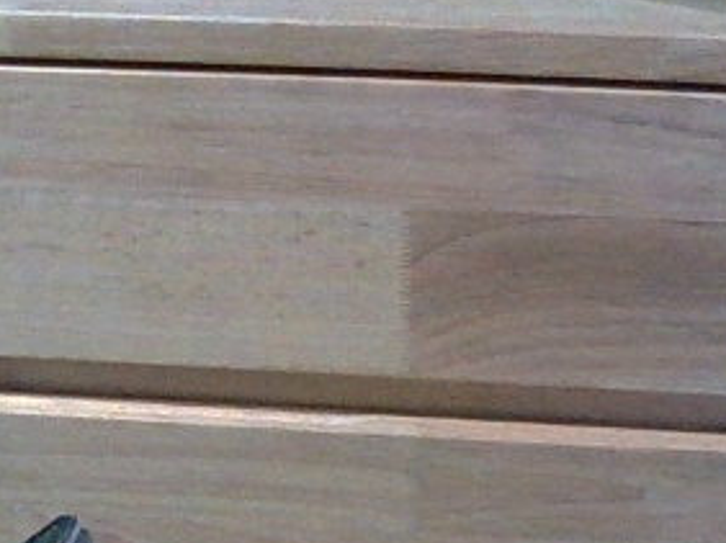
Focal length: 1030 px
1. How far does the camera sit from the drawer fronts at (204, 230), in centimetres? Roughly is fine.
42 cm.
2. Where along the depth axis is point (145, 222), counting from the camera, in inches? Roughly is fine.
Depth: 17 in.
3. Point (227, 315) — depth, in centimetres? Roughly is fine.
Depth: 44 cm.
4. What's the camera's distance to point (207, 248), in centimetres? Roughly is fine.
I'd say 42 cm.
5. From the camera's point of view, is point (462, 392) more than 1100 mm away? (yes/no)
no
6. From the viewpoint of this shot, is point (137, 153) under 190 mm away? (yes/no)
no
